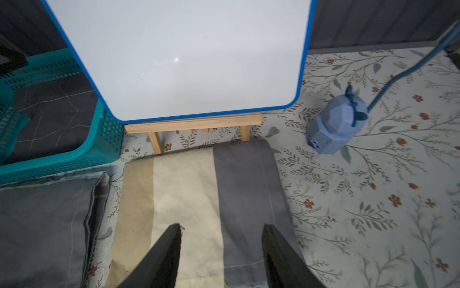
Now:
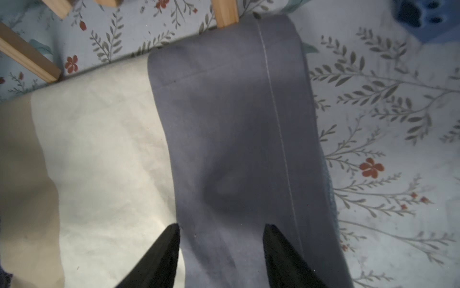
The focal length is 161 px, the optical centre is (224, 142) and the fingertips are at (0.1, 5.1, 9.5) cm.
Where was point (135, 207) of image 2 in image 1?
[196, 216]
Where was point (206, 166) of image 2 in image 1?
[235, 195]
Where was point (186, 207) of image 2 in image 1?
[224, 214]
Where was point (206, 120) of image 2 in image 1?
[236, 175]
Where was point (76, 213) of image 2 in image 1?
[163, 218]
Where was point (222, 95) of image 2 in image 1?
[243, 165]
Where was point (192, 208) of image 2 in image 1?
[227, 215]
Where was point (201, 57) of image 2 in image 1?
[235, 151]
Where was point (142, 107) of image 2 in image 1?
[208, 168]
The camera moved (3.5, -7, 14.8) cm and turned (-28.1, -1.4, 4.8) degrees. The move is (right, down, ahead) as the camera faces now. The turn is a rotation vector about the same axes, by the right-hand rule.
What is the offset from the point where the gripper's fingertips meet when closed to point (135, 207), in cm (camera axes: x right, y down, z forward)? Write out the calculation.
Same point in image 1: (196, 216)
Lens distortion: small, but non-square pixels can throw off triangulation
Estimated depth ~ 11.7 cm
Right of the camera ~ -6.5 cm
Down from the camera ~ 4.4 cm
From the fingertips = (right, down, depth) - fingertips = (-6.5, 4.4, 11.7) - (0.1, 5.1, 9.5) = (-6.6, -0.7, 2.2) cm
Would the fingertips close on that exact spot? no
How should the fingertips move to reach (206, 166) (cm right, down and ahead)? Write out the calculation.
Same point in image 1: (235, 195)
Lens distortion: small, but non-square pixels can throw off triangulation
Estimated depth ~ 10.9 cm
Right of the camera = (x - centre x) * depth / focal length = (206 - 224) * 10.9 / 161 = -1.2 cm
Down from the camera = (y - centre y) * depth / focal length = (166 - 142) * 10.9 / 161 = 1.6 cm
From the fingertips = (right, down, depth) - fingertips = (-1.2, 1.6, 10.9) - (0.1, 5.1, 9.5) = (-1.3, -3.5, 1.4) cm
Would the fingertips close on that exact spot? no
